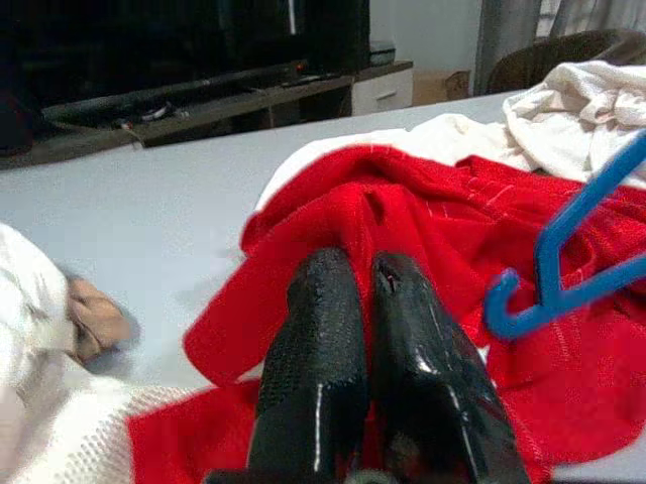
How much farther from the camera is point x=97, y=338 than point x=539, y=369? Roughly is fine.
Answer:
Just about 6 cm.
What's farther from the viewpoint: point x=157, y=313 or point x=267, y=259?
Answer:
Point x=157, y=313 lies farther out.
Estimate how far point x=97, y=338 lies from point x=157, y=313 in the physical scene. Roughly is fine.
Answer:
~4 cm
Give me the depth of point x=159, y=377. Roughly is fine.
Answer:
It's 20 cm away.
how about point x=461, y=306, is it farther than 8.8 cm from the camera
Answer:
Yep
